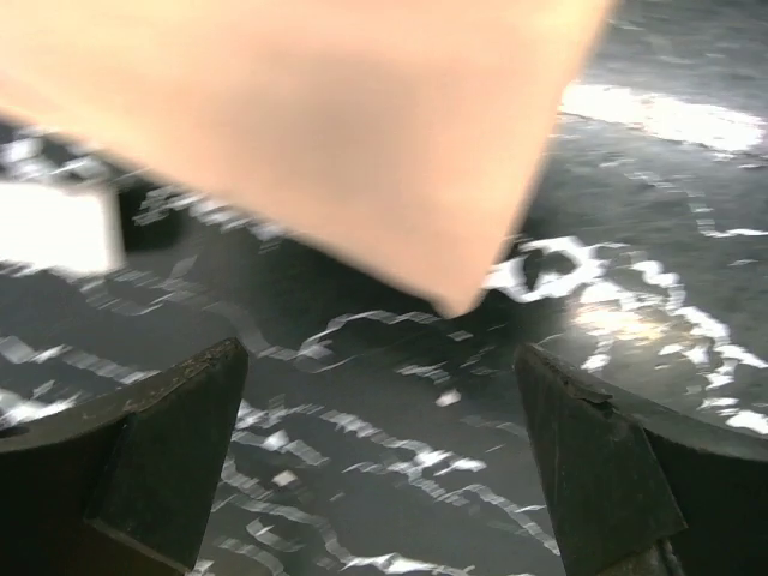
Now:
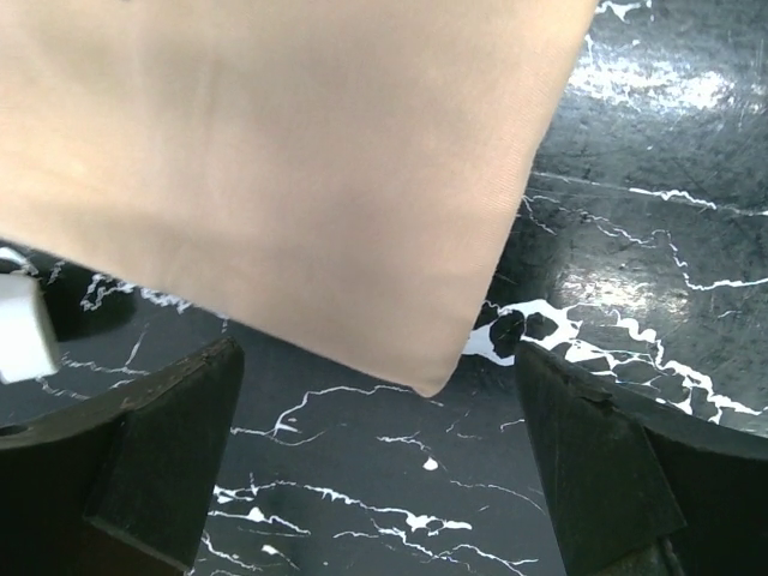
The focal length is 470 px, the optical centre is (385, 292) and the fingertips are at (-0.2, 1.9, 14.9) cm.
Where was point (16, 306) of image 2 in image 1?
[92, 213]
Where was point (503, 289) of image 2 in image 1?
[527, 225]
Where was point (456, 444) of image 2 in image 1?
[471, 379]
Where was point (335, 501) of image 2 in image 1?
[347, 433]
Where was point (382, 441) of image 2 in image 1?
[399, 373]
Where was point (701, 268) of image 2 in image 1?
[717, 215]
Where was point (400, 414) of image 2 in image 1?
[420, 345]
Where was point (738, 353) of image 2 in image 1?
[751, 303]
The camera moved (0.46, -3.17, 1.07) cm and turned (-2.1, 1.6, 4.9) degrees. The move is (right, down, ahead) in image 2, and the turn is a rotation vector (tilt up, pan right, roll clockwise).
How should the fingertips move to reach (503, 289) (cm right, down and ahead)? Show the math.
Same point in image 1: (527, 225)
Lens distortion: small
Corrected for the turn = (527, 225) rotated by (2.1, -1.6, -4.9) degrees = (507, 197)
Disparity in y = 197 - 289 = -92 px
Pixels from centre = 197 - 292 = -95 px
Depth = (focal length * move down - pixels from centre * move ahead) / disparity = (470 * (-3.17) - (-95) * 1.07) / (-92) = (-1489.9 - (-101.65)) / (-92) = -1388.25 / (-92) = 15.1 cm
Right of the camera = (x - centre x) * depth / focal length = (503 - 385) * 15.1 / 470 = 3.8 cm
Down from the camera = (y - centre y) * depth / focal length = (289 - 292) * 15.1 / 470 = -0.1 cm
Offset = (right, down, depth) - fingertips = (3.8, -0.1, 15.1) - (-0.2, 1.9, 14.9) = (4.0, -2.0, 0.2) cm
Would the fingertips close on that exact spot? no
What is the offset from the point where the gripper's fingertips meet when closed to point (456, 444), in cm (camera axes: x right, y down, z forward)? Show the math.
Same point in image 1: (471, 379)
Lens distortion: small
Corrected for the turn = (471, 379) rotated by (2.1, -1.6, -4.9) degrees = (463, 354)
Disparity in y = 354 - 444 = -90 px
Pixels from centre = 354 - 292 = 62 px
Depth = (focal length * move down - pixels from centre * move ahead) / disparity = (470 * (-3.17) - 62 * 1.07) / (-90) = (-1489.9 - 66.34) / (-90) = -1556.24 / (-90) = 17.3 cm
Right of the camera = (x - centre x) * depth / focal length = (456 - 385) * 17.3 / 470 = 2.6 cm
Down from the camera = (y - centre y) * depth / focal length = (444 - 292) * 17.3 / 470 = 5.6 cm
Offset = (right, down, depth) - fingertips = (2.6, 5.6, 17.3) - (-0.2, 1.9, 14.9) = (2.8, 3.7, 2.4) cm
Would the fingertips close on that exact spot? no
